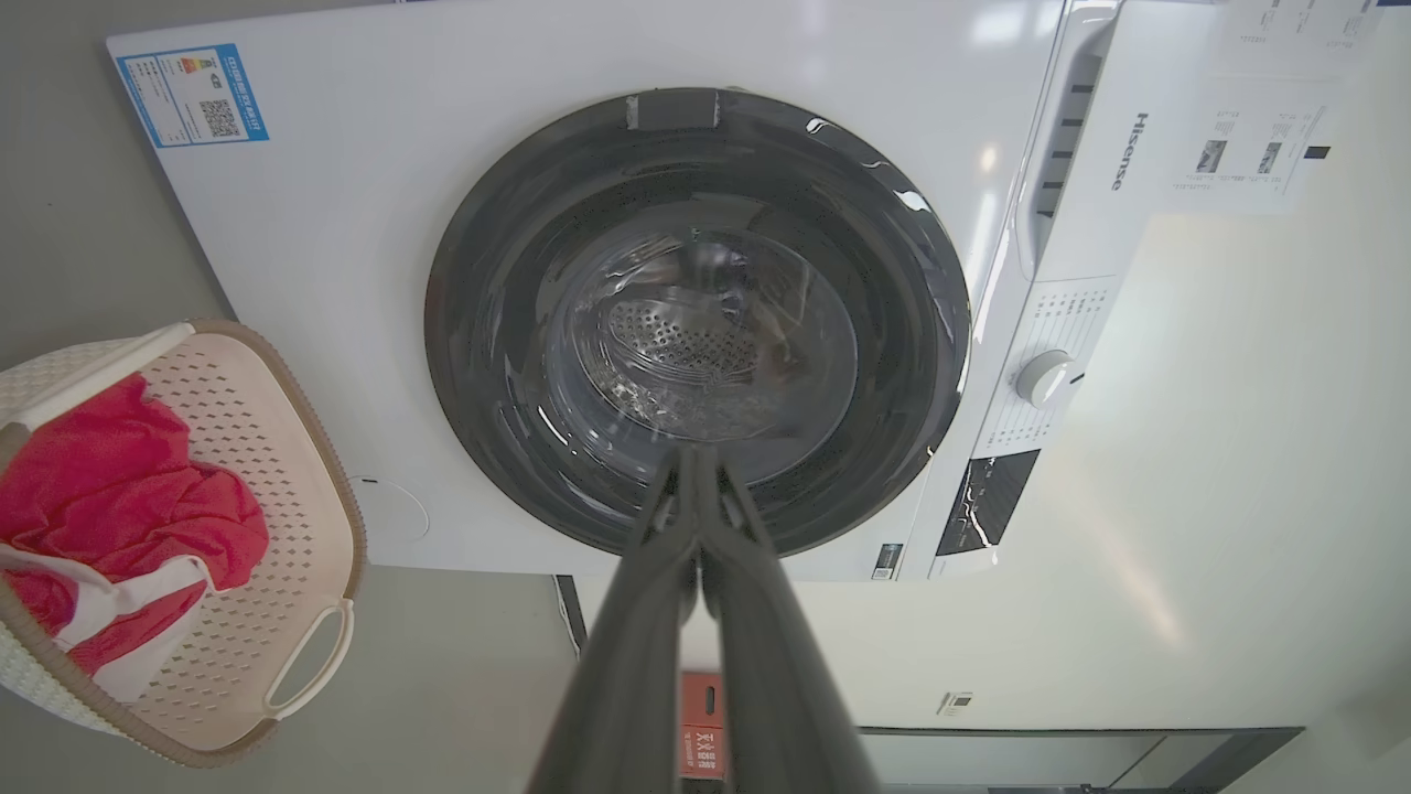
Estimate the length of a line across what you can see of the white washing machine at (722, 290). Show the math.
Physical size ≈ 80.7 cm
Edges: (224, 290), (1115, 290)
Apparent size = 1115 - 224 = 891 px
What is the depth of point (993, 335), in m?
0.472
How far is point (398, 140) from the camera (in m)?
0.411
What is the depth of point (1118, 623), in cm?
122.7
